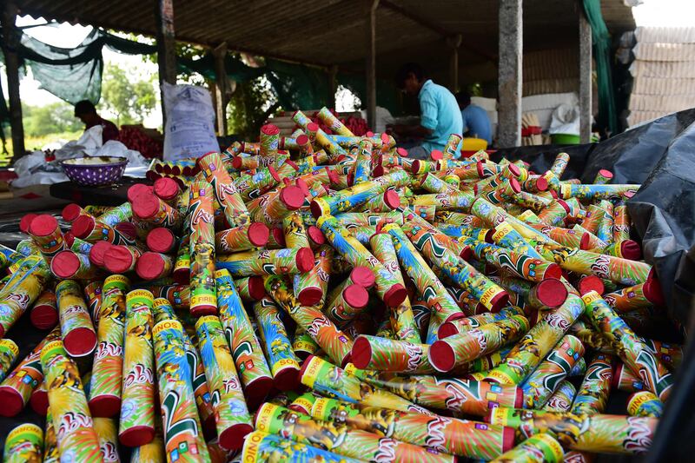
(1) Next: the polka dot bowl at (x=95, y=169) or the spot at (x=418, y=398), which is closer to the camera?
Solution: Of the two, the polka dot bowl at (x=95, y=169) and the spot at (x=418, y=398), the one nearest the camera is the spot at (x=418, y=398).
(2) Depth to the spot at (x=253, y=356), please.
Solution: In this image, the depth of the spot at (x=253, y=356) is roughly 2.05 metres.
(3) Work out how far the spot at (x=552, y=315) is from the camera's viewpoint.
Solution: The spot at (x=552, y=315) appears at a camera distance of 2.15 metres.
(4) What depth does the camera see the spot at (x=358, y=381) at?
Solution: Measured from the camera, the spot at (x=358, y=381) is 2.00 metres away.
